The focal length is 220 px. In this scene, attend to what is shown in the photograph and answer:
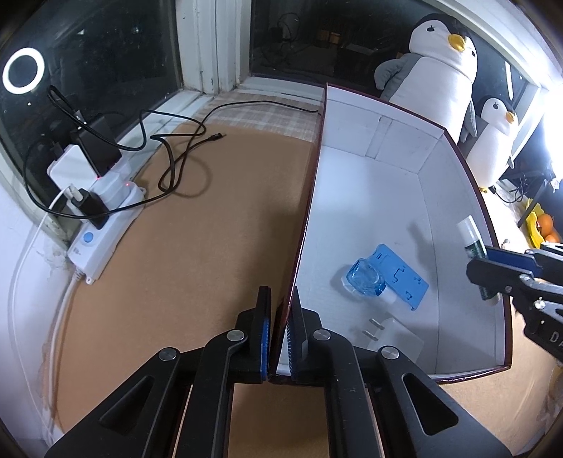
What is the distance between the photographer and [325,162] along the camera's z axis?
291 mm

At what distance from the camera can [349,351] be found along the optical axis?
6.5 cm

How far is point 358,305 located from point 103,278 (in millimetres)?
267

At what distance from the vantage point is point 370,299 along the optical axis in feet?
0.634

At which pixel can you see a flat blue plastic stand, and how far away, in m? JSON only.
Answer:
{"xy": [400, 277], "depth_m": 0.201}

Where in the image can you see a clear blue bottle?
(364, 277)

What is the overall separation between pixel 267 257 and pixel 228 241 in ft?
0.140

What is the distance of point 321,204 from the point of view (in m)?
0.249

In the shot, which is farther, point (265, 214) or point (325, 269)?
point (265, 214)

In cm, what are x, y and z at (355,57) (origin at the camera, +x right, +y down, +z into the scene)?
(15.2, -35.2, 32.9)

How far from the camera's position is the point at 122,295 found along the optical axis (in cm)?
17.1

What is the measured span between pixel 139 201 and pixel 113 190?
0.134 ft

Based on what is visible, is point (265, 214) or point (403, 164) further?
point (403, 164)

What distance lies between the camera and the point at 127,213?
203 millimetres

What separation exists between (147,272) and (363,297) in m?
0.216

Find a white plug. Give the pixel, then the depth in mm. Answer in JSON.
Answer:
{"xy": [389, 332], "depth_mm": 158}

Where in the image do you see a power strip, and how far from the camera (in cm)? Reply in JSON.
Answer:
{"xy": [102, 226], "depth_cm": 17.8}

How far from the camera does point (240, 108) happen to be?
36.7 centimetres

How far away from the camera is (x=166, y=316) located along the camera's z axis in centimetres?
16.9

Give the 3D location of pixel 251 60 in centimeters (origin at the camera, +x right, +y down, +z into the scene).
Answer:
(-6.6, -38.0, 38.2)
